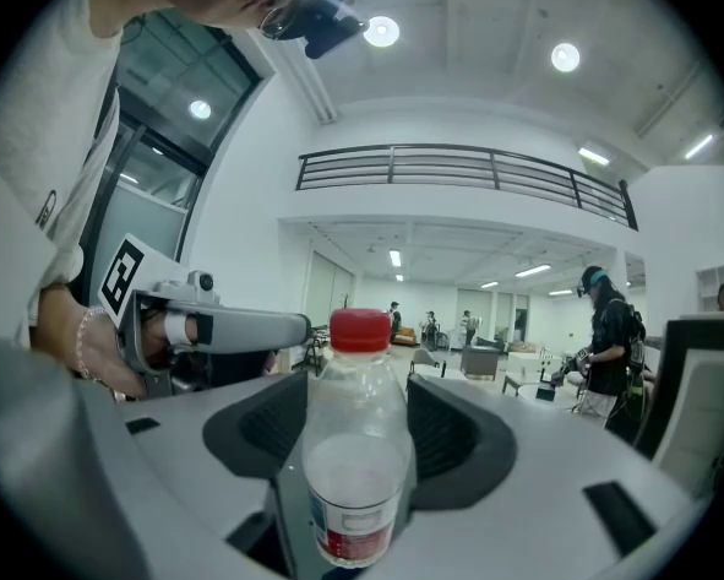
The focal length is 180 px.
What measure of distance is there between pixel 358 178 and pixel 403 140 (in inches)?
44.54

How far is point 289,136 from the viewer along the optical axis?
7.988 feet

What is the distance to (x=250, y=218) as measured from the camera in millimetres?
2141

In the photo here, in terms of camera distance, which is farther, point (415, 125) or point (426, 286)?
point (426, 286)

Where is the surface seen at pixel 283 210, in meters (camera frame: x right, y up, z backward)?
(-1.244, 1.258, -2.616)

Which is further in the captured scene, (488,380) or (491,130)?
(488,380)

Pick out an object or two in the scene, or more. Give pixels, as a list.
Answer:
- clear plastic bottle [354, 457]

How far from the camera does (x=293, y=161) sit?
105.61 inches

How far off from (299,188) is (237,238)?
1.451 m

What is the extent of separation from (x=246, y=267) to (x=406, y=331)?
563.1cm

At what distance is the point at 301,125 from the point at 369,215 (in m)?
2.468

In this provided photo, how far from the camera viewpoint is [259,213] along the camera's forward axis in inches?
89.38

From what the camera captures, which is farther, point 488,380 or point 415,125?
point 488,380

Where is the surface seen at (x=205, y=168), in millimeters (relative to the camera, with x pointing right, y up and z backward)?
(-1907, 1455, -1539)

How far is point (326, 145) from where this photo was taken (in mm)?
2906

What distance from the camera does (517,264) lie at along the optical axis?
3.646 metres

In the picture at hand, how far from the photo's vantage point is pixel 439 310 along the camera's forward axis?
235.85 inches

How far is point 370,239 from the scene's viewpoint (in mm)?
3878
